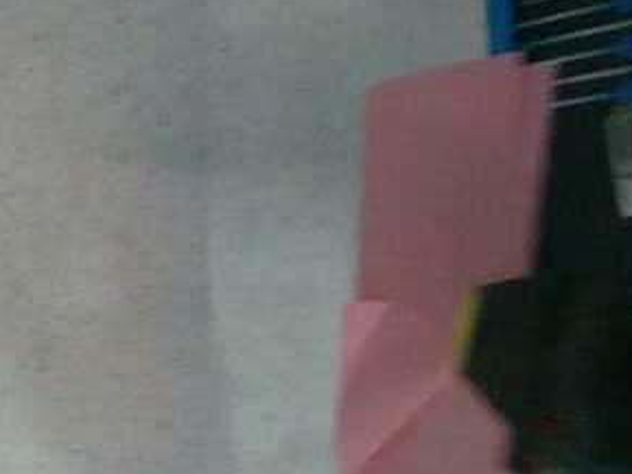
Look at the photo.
Which is at a greater distance from the camera, the point at (x=576, y=184) or the point at (x=103, y=31)? Reply in plain English.
Depth comparison of the point at (x=576, y=184) and the point at (x=103, y=31): the farther is the point at (x=576, y=184).
distance the point at (x=630, y=422) and the point at (x=178, y=12)
Reply in plain English.
Taking depth into account, the point at (x=630, y=422) and the point at (x=178, y=12) are 0.295 m apart.
Find the depth of the point at (x=425, y=132). Reply in plain English.
Along the camera's viewing axis, the point at (x=425, y=132) is 0.399 m out.
What's the z-distance of the point at (x=186, y=230) from the camera? Reply in plain English.
The point at (x=186, y=230) is at a depth of 0.435 m.
What margin of depth does the point at (x=178, y=12) have over the point at (x=630, y=422)? Reply in plain English.
The depth gap between the point at (x=630, y=422) and the farther point at (x=178, y=12) is 0.168 m.
Need depth of the point at (x=178, y=3) from the camera. Reply in plain English.
The distance between the camera and the point at (x=178, y=3) comes out to 0.441 m.
What's the 3D distance the point at (x=186, y=230) to the point at (x=425, y=132)? Reply in plain English.
The straight-line distance between the point at (x=186, y=230) and the point at (x=425, y=132) is 0.129 m.
